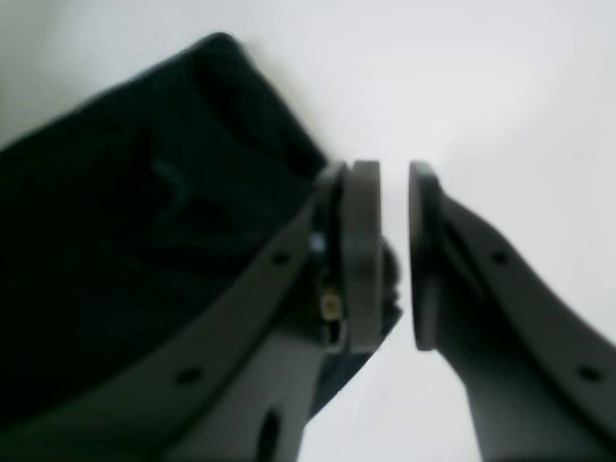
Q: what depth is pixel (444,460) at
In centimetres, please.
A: 19.1 centimetres
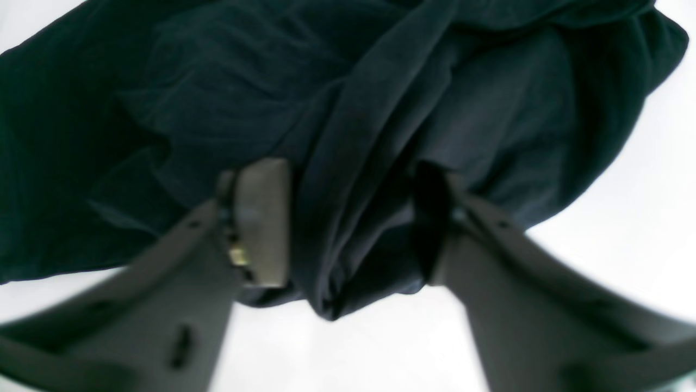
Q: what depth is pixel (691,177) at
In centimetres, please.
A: 19.8 centimetres
